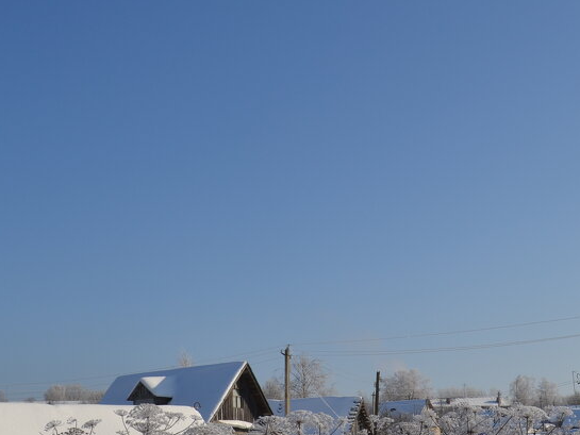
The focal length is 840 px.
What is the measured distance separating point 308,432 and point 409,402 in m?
42.1

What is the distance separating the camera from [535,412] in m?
11.1

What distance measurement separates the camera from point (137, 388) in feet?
119

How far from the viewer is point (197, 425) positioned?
886cm

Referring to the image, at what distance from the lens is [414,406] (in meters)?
50.3

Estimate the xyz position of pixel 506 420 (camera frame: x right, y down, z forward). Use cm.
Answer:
(302, 286, 1166)

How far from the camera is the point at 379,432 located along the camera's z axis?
13.7 m

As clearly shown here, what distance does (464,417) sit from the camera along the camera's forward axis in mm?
11106

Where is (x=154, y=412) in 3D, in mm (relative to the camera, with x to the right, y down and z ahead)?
(-1520, 2196, 9310)

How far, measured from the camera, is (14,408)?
2391 centimetres

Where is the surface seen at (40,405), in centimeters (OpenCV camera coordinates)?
(-749, 568, 2485)

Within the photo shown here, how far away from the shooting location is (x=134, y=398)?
36.7 metres

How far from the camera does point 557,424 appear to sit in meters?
14.7
